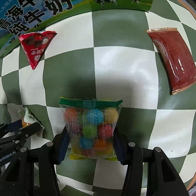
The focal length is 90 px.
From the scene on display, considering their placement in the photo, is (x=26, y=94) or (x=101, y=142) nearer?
(x=101, y=142)

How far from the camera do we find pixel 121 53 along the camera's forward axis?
10.5cm

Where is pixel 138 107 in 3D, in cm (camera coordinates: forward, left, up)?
(11.2, -5.2, -1.1)

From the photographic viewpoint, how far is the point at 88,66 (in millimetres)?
114

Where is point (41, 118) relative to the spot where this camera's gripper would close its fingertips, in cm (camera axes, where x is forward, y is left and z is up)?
(1.9, 9.5, 0.6)

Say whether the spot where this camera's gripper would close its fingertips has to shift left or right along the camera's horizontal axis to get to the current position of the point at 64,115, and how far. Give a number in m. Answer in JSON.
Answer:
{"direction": "left", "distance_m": 0.027}

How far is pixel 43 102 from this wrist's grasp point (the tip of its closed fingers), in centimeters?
9.1

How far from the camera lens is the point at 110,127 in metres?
0.096

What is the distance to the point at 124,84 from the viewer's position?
0.364 ft

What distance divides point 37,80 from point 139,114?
0.165 meters

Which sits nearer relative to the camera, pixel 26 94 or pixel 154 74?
pixel 154 74

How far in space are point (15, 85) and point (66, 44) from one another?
0.148 meters

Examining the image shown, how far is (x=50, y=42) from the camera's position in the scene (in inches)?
4.66

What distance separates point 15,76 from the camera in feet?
0.456

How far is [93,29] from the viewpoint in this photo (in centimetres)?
10.4

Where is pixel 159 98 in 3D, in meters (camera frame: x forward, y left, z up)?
(0.105, -0.082, 0.000)

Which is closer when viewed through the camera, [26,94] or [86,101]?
[86,101]

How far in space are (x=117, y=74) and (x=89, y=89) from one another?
4.0 centimetres

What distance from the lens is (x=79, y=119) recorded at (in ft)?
0.312

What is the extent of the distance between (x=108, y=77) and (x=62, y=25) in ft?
0.380

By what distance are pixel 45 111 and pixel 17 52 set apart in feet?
0.505

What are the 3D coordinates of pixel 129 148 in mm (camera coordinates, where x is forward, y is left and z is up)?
(73, -30, -45)

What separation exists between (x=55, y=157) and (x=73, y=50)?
127 millimetres

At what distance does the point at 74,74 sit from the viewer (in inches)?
4.65
